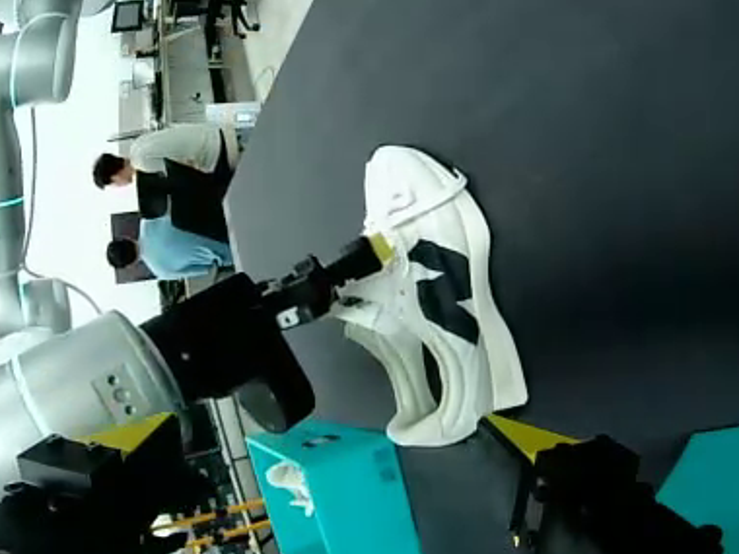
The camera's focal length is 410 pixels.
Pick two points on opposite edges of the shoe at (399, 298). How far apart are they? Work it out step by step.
Actual size ≈ 13.6 cm
Endpoints: (336, 314), (487, 278)
Size in the image = √((487 − 336)² + (314 − 278)²) = 155 px
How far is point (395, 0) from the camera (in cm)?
39.8
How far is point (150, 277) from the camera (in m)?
3.123
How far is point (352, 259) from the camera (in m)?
0.323
